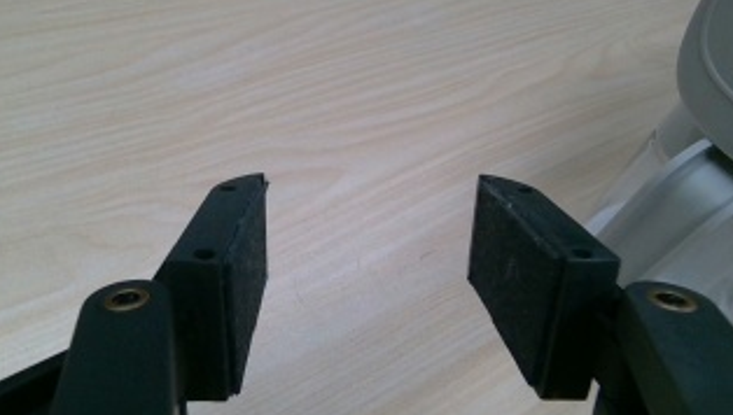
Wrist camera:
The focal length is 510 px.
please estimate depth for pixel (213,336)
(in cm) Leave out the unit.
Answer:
7.9
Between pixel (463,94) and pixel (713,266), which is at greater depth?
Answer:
pixel (463,94)
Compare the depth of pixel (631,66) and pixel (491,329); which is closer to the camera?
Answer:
pixel (491,329)
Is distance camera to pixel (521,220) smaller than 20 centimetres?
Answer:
Yes.
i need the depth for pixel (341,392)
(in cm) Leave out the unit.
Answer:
17.7
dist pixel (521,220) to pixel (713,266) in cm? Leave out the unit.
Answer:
12.5
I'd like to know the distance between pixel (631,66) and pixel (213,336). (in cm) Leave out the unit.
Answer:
37.4
